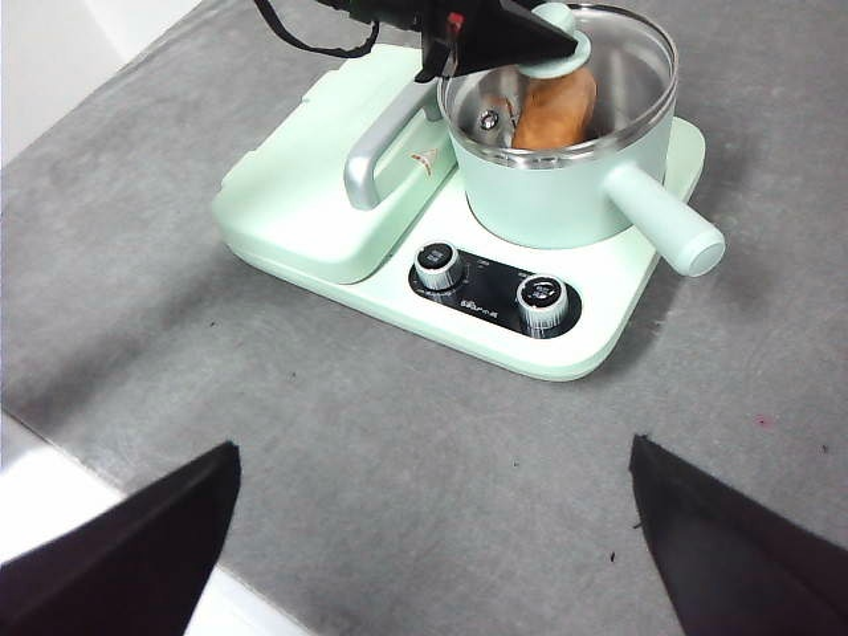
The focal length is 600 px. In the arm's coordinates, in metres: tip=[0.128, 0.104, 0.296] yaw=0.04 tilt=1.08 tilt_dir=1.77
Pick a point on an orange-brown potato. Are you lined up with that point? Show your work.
Orange-brown potato: pixel (555, 109)
Spot straight below the gripper: below the picture
Error right in the picture ~ 0.045 m
Error up in the picture ~ 0.305 m
Picture right, in the arm's axes = (cos(yaw), sin(yaw)) = (cos(0.04), sin(0.04)) = (0.999, 0.040)
Picture up, in the arm's axes = (-sin(yaw), cos(yaw)) = (-0.040, 0.999)
Move = error right * picture right + error up * picture up = 0.045 * (0.999, 0.040) + 0.305 * (-0.040, 0.999) = (0.033, 0.306) m
Target = tip + move = (0.128, 0.104) + (0.033, 0.306) = (0.161, 0.410) m
Distance to move = sqrt(0.033**2 + 0.306**2) = 0.308 m
Lined up (within 0.02 m)? 0.308 >= 0.02, so no
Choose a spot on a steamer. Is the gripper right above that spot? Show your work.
Steamer: pixel (557, 186)
Spot straight below the gripper: below the picture
Error right in the picture ~ 0.038 m
Error up in the picture ~ 0.254 m
Picture right, in the arm's axes = (cos(yaw), sin(yaw)) = (cos(0.04), sin(0.04)) = (0.999, 0.040)
Picture up, in the arm's axes = (-sin(yaw), cos(yaw)) = (-0.040, 0.999)
Move = error right * picture right + error up * picture up = 0.038 * (0.999, 0.040) + 0.254 * (-0.040, 0.999) = (0.028, 0.255) m
Target = tip + move = (0.128, 0.104) + (0.028, 0.255) = (0.156, 0.359) m
Distance to move = sqrt(0.028**2 + 0.255**2) = 0.257 m
Lined up (within 0.02 m)? 0.257 >= 0.02, so no
